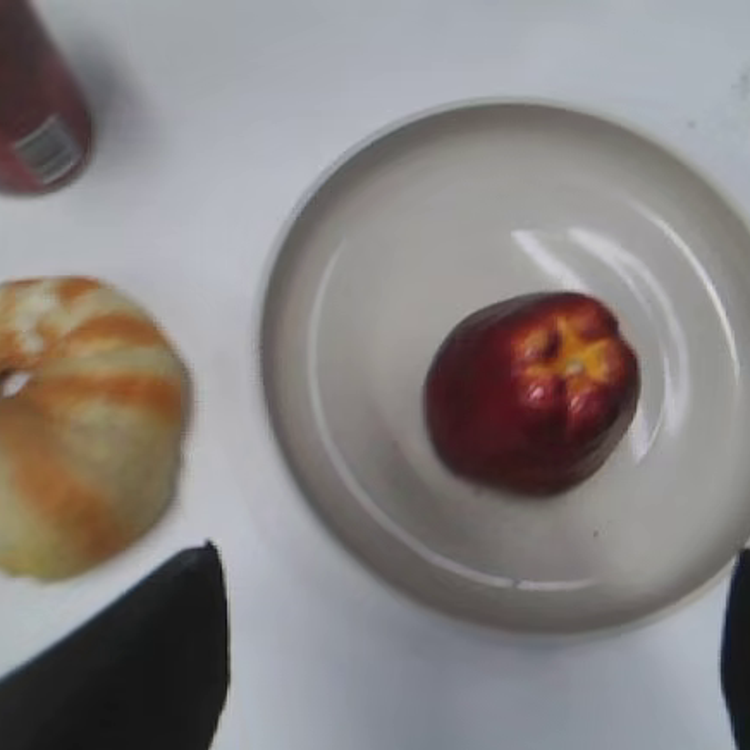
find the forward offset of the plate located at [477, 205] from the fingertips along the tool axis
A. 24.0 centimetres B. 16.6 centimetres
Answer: A
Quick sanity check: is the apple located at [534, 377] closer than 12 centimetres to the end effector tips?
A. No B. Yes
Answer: A
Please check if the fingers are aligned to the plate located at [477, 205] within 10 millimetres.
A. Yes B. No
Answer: B
